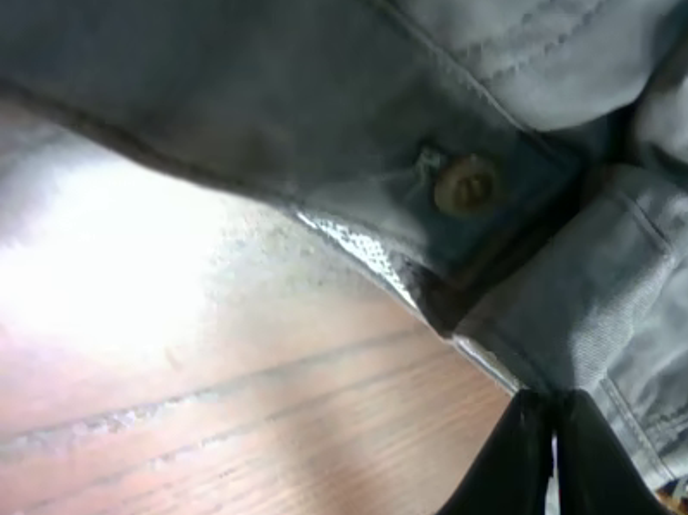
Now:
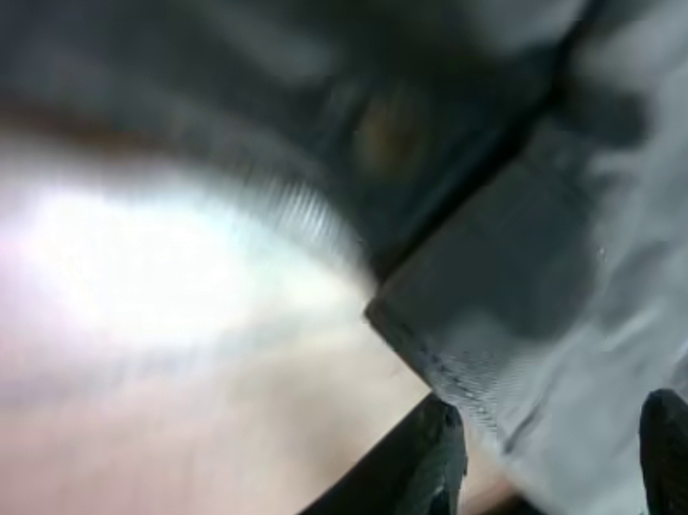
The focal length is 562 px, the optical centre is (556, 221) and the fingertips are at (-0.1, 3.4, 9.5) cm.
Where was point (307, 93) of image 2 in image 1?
[402, 155]
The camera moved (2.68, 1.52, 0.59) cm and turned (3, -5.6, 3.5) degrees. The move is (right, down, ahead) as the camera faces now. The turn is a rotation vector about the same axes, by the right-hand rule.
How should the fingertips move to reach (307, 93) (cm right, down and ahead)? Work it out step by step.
Same point in image 1: (402, 155)
Lens distortion: small
Without the rotation = (402, 155) rotated by (-3, 5.6, -3.5) degrees = (457, 193)
Disparity in x = 457 - 307 = 150 px
Pixels from centre = 457 - 556 = -99 px
Depth = (focal length * move right - pixels from centre * move ahead) / disparity = (562 * 2.68 - (-99) * 0.59) / 150 = (1506.16 - (-58.41)) / 150 = 1564.57 / 150 = 10.4 cm
Right of the camera = (x - centre x) * depth / focal length = (307 - 556) * 10.4 / 562 = -4.6 cm
Down from the camera = (y - centre y) * depth / focal length = (93 - 221) * 10.4 / 562 = -2.4 cm
Offset = (right, down, depth) - fingertips = (-4.6, -2.4, 10.4) - (-0.1, 3.4, 9.5) = (-4.5, -5.8, 0.9) cm
Between the fingers? no
